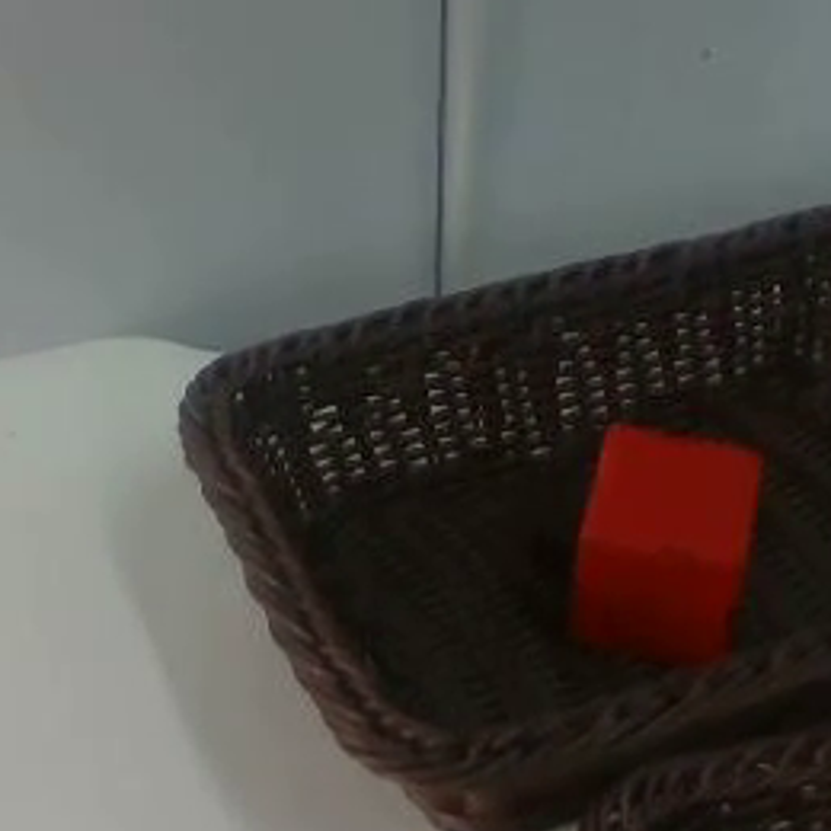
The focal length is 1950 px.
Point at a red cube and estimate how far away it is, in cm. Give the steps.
Pixel: (666, 532)
Endpoints: (642, 657), (685, 440)
Size in pixels = sqrt((685 - 642)^2 + (657 - 440)^2) = 221 px
Real size ≈ 6.6 cm
Depth = focal length * real size / size in pixels = 1950 * 6.6 / 221 = 58.2 cm
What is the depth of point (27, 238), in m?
0.693
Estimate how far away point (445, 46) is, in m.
0.709
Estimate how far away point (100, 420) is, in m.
0.698
